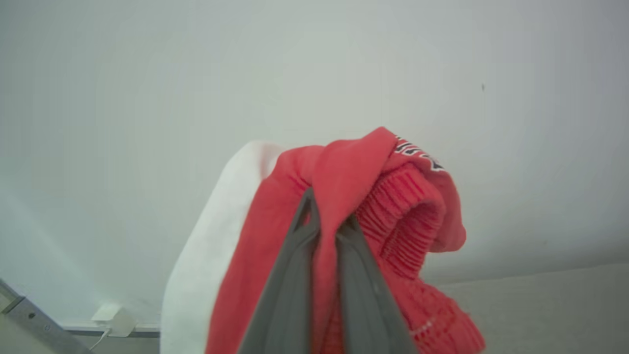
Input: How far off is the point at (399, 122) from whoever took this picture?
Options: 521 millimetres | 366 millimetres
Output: 366 millimetres
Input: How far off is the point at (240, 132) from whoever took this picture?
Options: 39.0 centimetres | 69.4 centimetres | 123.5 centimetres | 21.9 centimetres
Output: 39.0 centimetres
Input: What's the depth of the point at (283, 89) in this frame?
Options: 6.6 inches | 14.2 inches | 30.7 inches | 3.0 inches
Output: 14.2 inches
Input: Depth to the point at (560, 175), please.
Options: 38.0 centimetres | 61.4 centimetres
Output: 38.0 centimetres
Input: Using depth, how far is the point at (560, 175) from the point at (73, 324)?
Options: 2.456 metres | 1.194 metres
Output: 1.194 metres
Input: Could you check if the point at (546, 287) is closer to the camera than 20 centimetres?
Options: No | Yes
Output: No
